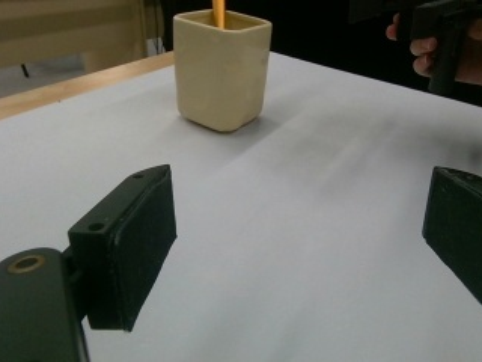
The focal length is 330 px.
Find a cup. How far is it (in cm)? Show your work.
Position in the image: (220, 56)
Edge pixels: (211, 129), (222, 28)
Size in the image = sqrt((222 - 211)^2 + (129 - 28)^2) = 102 px
Physical size ≈ 10.5 cm
Depth = focal length * physical size / size in the image = 330 * 10.5 / 102 = 34.0 cm
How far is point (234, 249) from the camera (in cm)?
23.7
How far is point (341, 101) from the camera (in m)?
0.474
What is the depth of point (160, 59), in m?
0.561
